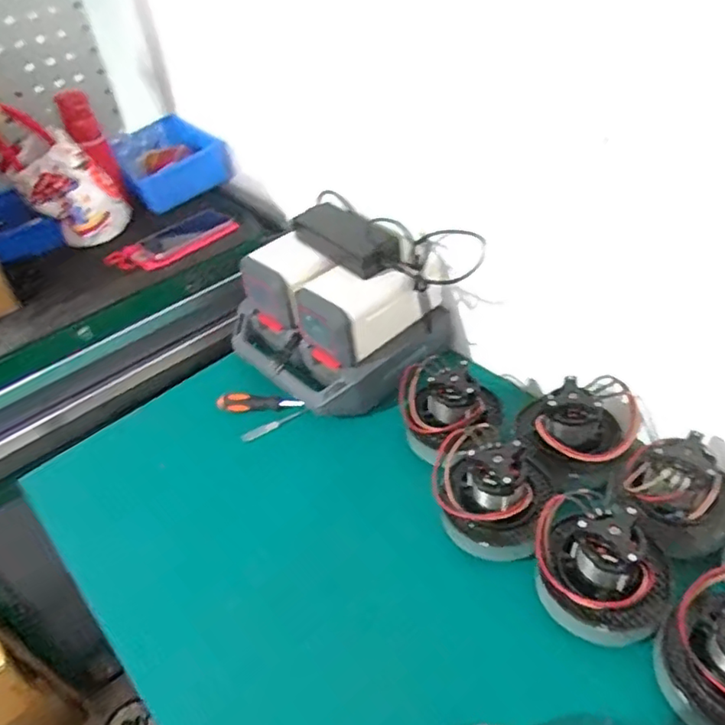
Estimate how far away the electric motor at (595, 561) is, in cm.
58.7
